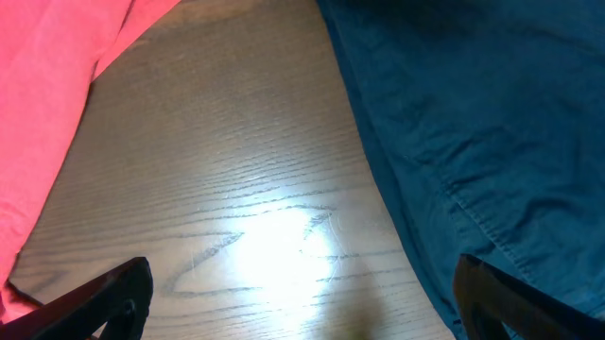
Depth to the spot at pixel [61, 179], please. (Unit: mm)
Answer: The camera is 283mm from the spot at pixel [61, 179].
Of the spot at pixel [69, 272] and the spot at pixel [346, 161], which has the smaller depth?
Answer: It looks like the spot at pixel [346, 161] is nearer.
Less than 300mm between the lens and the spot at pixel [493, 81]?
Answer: Yes.
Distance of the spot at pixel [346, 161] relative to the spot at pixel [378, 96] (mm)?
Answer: The distance is about 67mm.
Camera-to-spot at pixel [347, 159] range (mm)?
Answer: The spot at pixel [347, 159] sits about 267mm away.
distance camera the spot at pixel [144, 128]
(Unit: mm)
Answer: About 267mm.
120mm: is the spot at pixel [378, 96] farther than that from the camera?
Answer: Yes.
